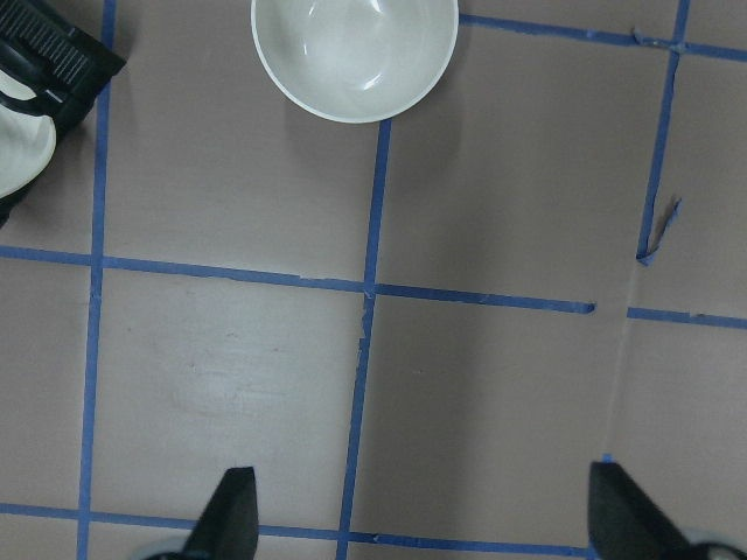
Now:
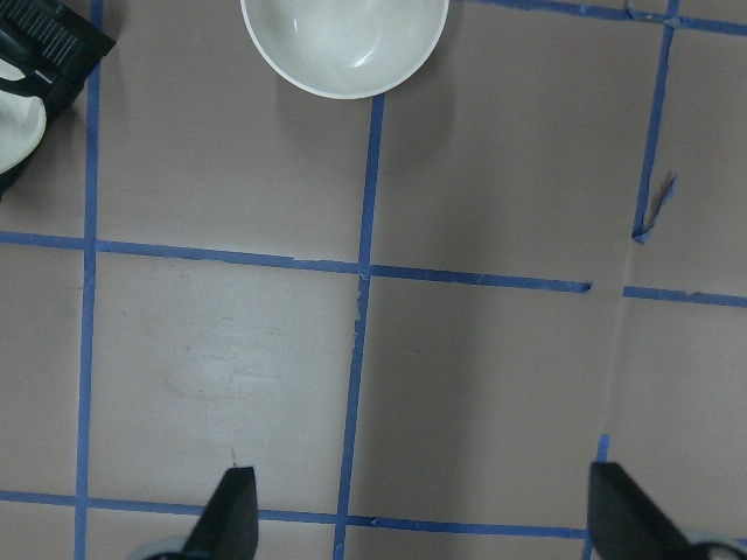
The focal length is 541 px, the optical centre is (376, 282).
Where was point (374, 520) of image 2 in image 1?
[375, 537]
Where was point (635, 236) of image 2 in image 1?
[639, 258]
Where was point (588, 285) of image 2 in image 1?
[592, 306]
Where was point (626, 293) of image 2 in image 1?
[630, 314]
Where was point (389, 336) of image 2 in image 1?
[393, 355]
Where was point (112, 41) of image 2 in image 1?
[122, 60]
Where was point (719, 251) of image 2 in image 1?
[722, 274]
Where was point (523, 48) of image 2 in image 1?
[530, 71]
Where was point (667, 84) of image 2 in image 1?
[672, 108]
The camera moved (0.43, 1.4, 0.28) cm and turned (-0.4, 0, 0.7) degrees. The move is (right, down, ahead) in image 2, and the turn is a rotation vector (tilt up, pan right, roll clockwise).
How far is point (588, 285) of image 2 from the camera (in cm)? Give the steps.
Same point in image 1: (592, 306)
Lens distortion: small
Without the rotation = (592, 306) rotated by (0.4, 0, -0.7) degrees = (592, 300)
Parallax in y = 300 - 285 = 15 px
Pixels from centre = 300 - 282 = 18 px
Depth = (focal length · move down - pixels from centre · move ahead) / parallax = (541 · 1.4 - 18 · 0.28) / 15 = (757.4 - 5.04) / 15 = 752.36 / 15 = 50.2 cm
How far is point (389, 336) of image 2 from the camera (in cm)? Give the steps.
Same point in image 1: (393, 355)
Lens distortion: small
Without the rotation = (393, 355) rotated by (0.4, 0, -0.7) degrees = (394, 351)
Parallax in y = 351 - 336 = 15 px
Pixels from centre = 351 - 282 = 69 px
Depth = (focal length · move down - pixels from centre · move ahead) / parallax = (541 · 1.4 - 69 · 0.28) / 15 = (757.4 - 19.32) / 15 = 738.08 / 15 = 49.2 cm
